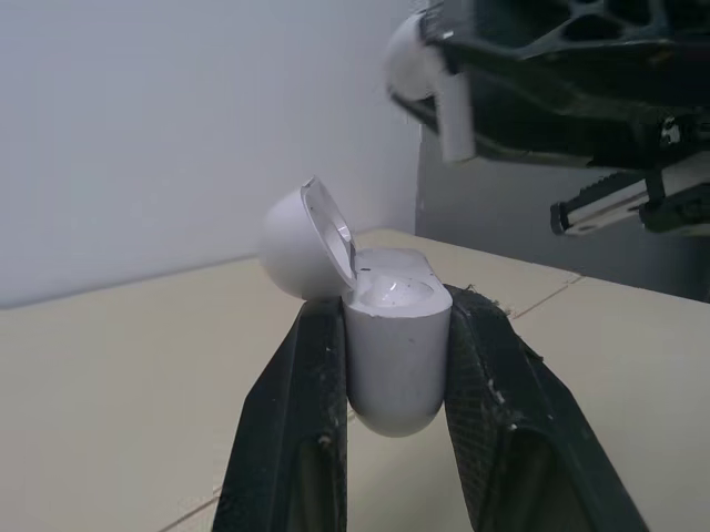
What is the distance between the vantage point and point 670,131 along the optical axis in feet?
0.338

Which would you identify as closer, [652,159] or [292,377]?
[292,377]

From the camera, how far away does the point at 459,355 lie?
0.247 ft

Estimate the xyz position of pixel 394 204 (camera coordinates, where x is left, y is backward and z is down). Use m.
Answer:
(-0.077, -0.880, -0.124)

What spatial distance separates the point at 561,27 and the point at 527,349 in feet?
0.176

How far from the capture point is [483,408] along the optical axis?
0.063 metres

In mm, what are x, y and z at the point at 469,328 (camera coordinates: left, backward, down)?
(-19, -75, 11)

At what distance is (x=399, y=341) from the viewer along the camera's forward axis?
75 mm

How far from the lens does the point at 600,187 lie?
12.3 centimetres

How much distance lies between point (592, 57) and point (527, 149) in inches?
1.42

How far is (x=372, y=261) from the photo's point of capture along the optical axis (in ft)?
0.308

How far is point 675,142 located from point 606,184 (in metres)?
0.020

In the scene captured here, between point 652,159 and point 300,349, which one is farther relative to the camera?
point 652,159

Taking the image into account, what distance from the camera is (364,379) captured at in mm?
80

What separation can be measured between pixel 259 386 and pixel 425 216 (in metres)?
0.920

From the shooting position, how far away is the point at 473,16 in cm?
7.7

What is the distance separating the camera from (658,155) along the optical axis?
108 mm

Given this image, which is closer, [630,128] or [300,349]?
[300,349]

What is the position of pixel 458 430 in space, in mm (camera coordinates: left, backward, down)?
(-18, -74, 28)

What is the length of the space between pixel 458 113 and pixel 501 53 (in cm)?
1.7

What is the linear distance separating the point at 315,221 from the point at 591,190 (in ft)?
0.289
